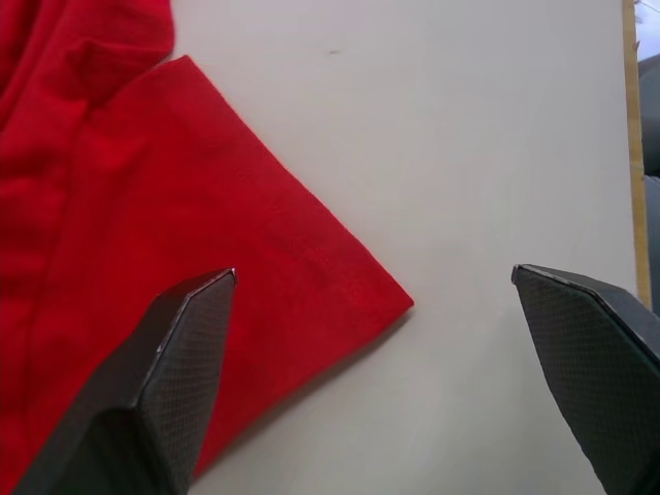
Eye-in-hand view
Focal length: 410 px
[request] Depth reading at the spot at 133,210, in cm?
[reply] 14.1 cm
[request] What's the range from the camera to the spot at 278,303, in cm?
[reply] 11.8 cm
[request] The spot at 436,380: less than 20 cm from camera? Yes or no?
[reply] yes
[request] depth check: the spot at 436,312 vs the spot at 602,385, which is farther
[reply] the spot at 436,312
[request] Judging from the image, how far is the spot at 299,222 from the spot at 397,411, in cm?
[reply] 6.2 cm
